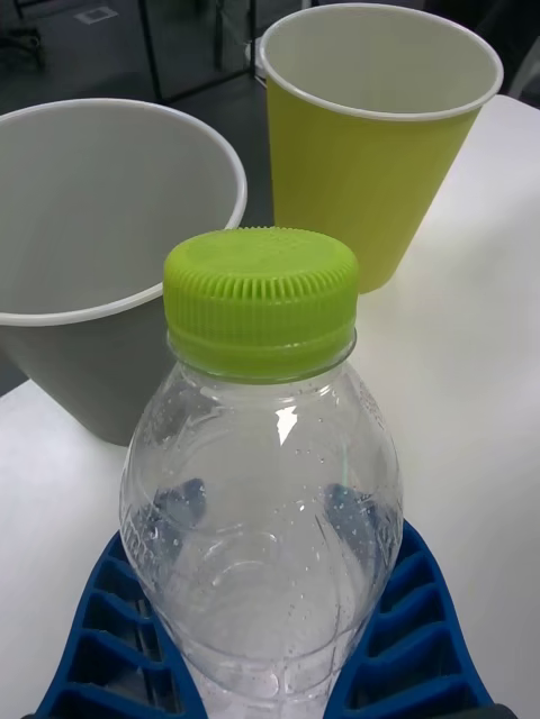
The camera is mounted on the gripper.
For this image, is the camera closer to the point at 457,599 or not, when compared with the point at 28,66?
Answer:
Yes
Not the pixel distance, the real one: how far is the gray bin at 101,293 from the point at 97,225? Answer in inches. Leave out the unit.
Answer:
3.0
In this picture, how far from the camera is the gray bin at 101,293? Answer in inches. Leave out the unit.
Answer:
17.6
